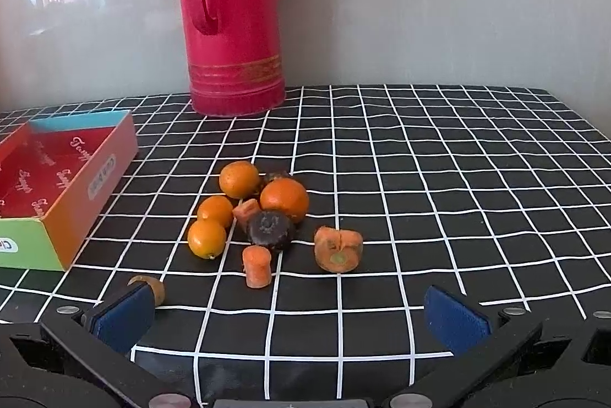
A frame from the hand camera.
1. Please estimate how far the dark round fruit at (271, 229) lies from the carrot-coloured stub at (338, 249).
Straight line: 0.060 metres.
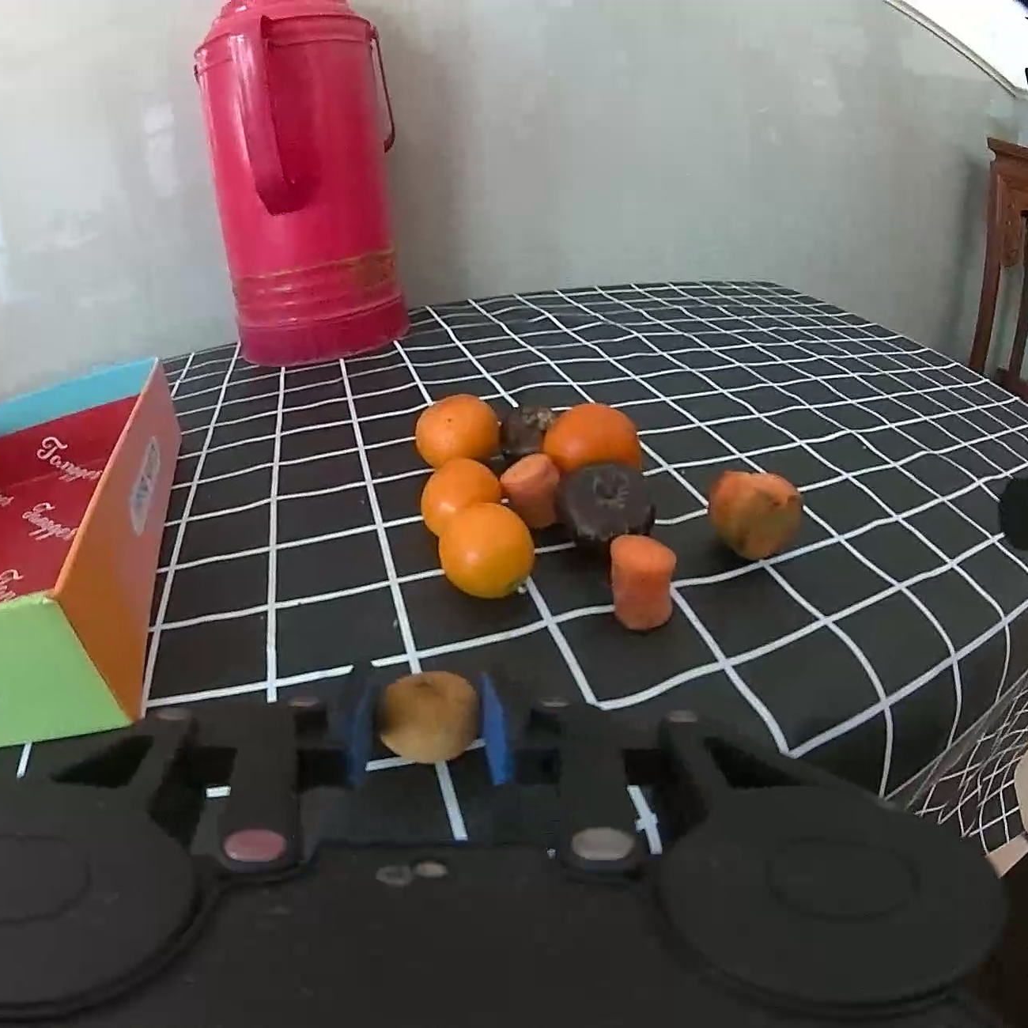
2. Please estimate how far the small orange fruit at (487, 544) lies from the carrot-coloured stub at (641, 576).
Straight line: 0.050 metres.
